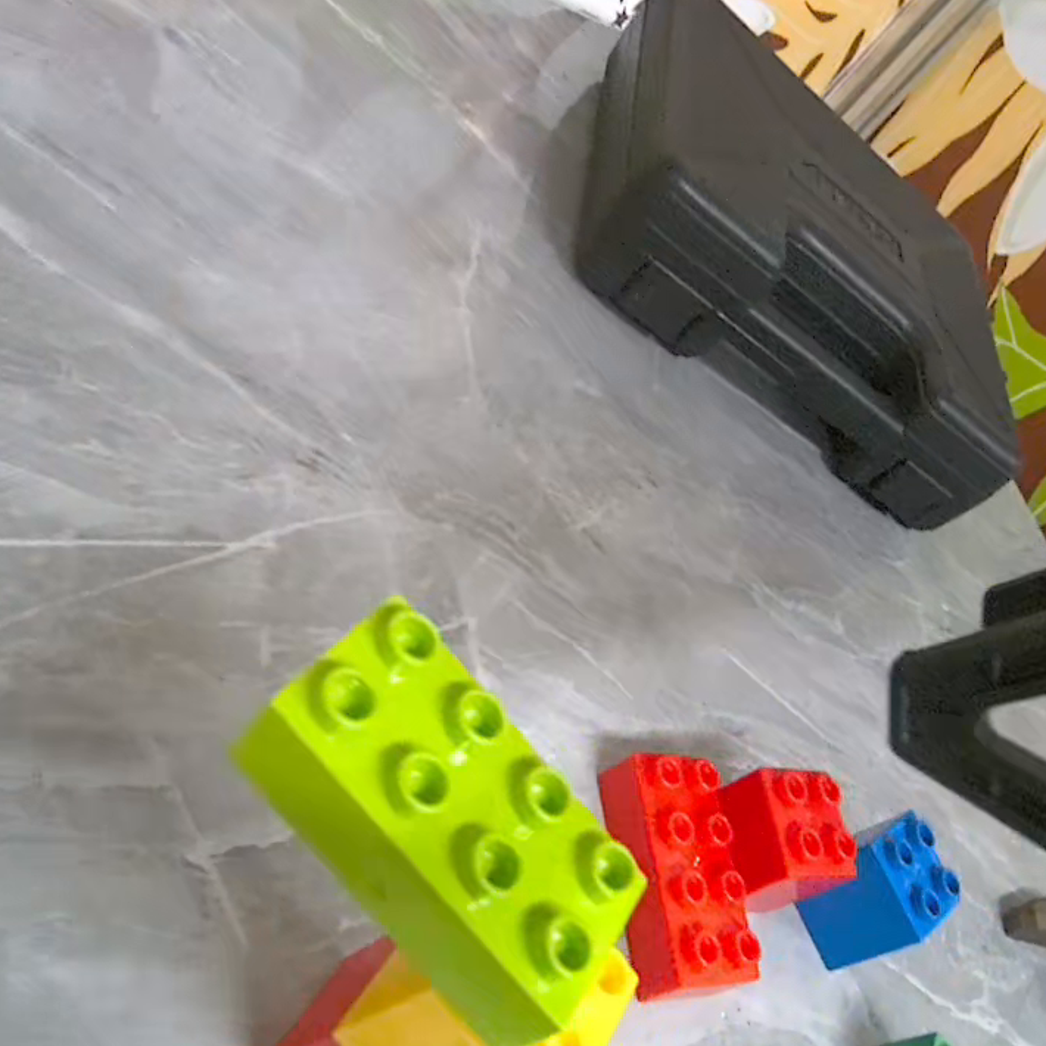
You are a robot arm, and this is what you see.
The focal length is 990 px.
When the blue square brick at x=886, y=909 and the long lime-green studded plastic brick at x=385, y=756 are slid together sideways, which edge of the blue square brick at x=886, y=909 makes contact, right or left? Left
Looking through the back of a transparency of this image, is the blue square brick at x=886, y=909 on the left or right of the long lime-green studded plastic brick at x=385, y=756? Left
